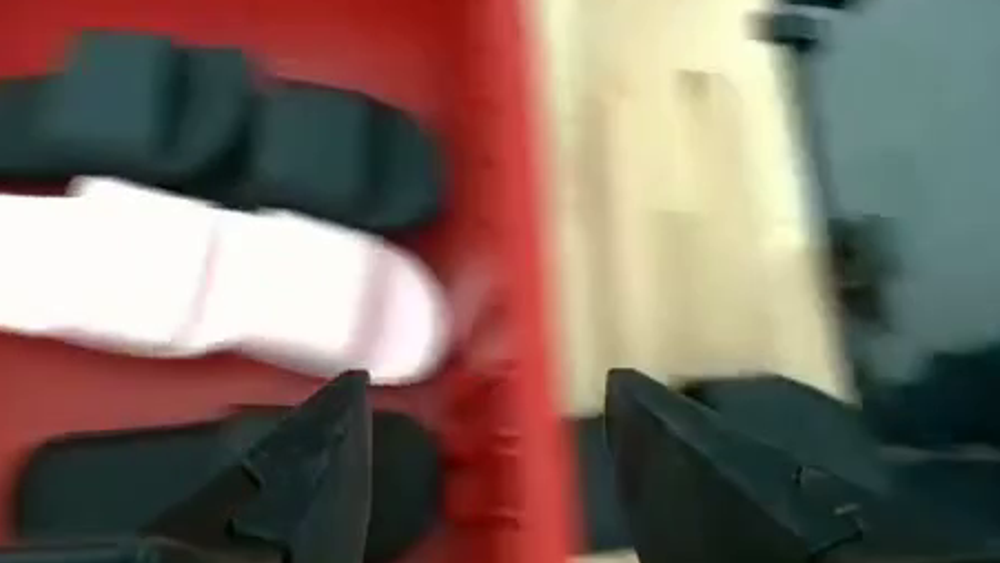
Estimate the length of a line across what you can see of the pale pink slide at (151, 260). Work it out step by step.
Physical size ≈ 9.7 cm
Endpoints: (135, 352), (163, 193)
Size in the image = √((163 - 135)² + (352 - 193)²) = 161 px
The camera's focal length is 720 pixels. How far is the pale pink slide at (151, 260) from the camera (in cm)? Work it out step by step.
Depth = focal length · physical size / size in the image = 720 · 9.7 / 161 = 43.4 cm
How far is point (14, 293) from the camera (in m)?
0.421
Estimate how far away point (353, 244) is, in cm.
46.5
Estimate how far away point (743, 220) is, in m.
0.552
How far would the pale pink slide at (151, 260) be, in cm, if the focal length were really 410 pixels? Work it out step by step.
Depth = focal length · physical size / size in the image = 410 · 9.7 / 161 = 24.7 cm
